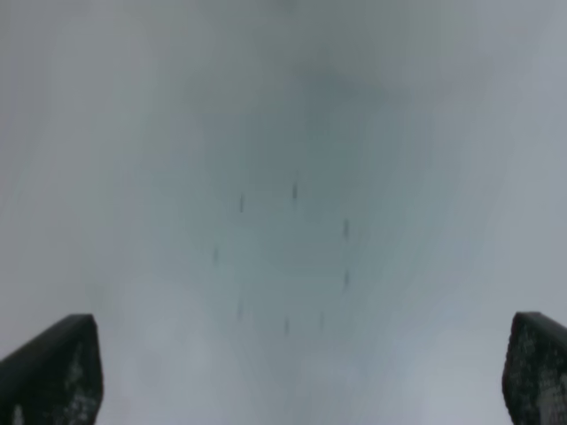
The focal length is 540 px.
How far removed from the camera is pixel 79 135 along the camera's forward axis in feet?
1.018

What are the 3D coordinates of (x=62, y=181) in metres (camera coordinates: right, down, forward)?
(-0.129, -0.018, 0.315)

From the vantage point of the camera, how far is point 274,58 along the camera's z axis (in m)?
0.302

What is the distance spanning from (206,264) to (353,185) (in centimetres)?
9.8

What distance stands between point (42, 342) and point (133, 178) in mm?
224

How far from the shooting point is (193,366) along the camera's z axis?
1.084 feet

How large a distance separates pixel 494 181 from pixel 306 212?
108mm

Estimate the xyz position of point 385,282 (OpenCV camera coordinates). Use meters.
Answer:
(0.059, 0.041, 0.319)

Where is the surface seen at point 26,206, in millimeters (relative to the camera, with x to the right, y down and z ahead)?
(-151, -4, 317)

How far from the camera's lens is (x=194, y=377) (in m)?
0.332

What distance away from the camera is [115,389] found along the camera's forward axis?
33.4cm

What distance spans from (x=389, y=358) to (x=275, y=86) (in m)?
0.174

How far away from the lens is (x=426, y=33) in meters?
0.298

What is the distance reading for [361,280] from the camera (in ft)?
1.048

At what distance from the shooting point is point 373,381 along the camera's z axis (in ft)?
1.080

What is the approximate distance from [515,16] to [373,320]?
0.188 meters

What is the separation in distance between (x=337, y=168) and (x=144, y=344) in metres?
0.158

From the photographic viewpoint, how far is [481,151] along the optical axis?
307 mm
